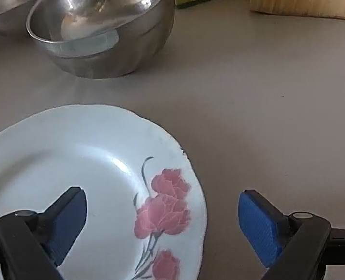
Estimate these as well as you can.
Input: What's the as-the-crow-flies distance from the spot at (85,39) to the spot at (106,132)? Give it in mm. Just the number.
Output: 58
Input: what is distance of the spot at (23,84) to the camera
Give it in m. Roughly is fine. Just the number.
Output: 0.29
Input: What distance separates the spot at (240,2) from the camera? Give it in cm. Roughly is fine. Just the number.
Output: 29
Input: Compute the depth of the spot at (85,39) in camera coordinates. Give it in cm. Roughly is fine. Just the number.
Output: 21
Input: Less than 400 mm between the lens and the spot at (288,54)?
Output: Yes
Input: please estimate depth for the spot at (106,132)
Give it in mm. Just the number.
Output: 215
